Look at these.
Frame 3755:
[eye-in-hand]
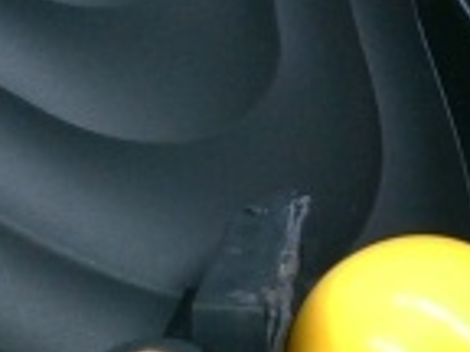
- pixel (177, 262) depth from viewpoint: 0.10 meters
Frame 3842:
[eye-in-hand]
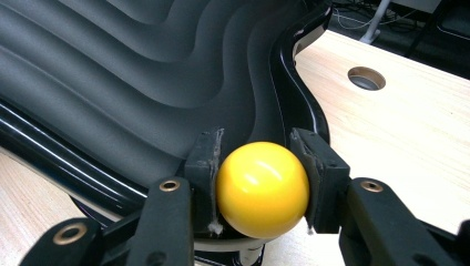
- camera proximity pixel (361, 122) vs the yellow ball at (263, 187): the yellow ball at (263, 187)
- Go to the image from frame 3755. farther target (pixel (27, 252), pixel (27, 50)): pixel (27, 50)
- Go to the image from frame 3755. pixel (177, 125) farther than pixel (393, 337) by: 0.07 meters
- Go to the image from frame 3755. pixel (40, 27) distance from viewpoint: 0.15 meters
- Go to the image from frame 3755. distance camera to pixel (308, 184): 0.11 meters
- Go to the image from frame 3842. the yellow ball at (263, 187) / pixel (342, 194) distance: 0.02 meters
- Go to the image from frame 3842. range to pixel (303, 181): 0.08 meters
